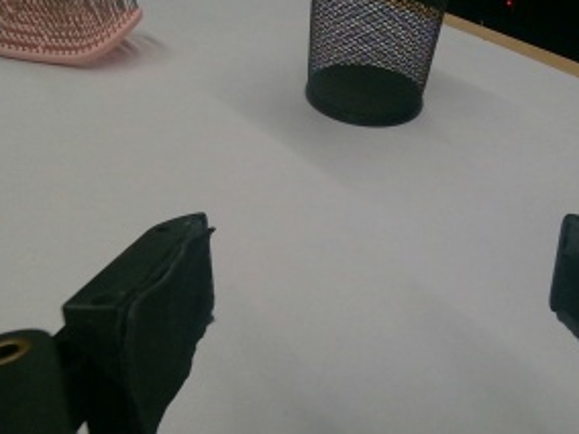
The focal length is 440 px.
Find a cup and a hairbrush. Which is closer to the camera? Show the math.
Cup: pixel (376, 39), depth ~ 25.3 cm
Hairbrush: pixel (43, 13), depth ~ 31.5 cm
Depths: 25.3 < 31.5
Closer: cup
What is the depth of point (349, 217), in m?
0.219
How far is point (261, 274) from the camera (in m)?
0.187
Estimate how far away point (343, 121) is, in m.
0.288
